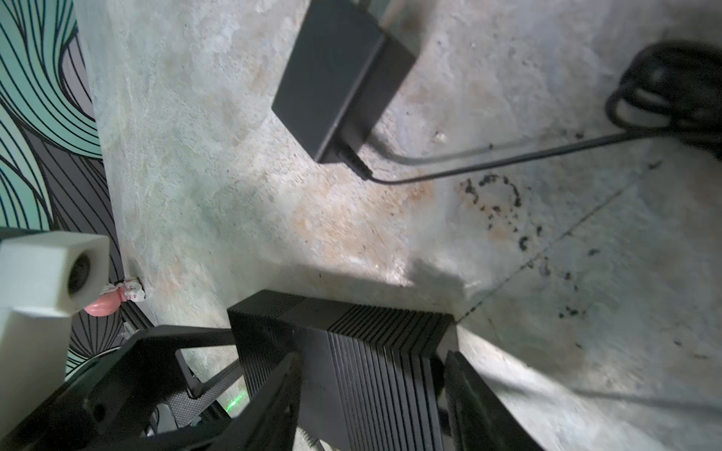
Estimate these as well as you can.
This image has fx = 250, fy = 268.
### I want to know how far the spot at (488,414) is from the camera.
6.5 cm

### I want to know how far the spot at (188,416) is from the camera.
17.6 cm

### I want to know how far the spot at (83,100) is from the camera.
34.8 cm

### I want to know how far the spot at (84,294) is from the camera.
12.9 cm

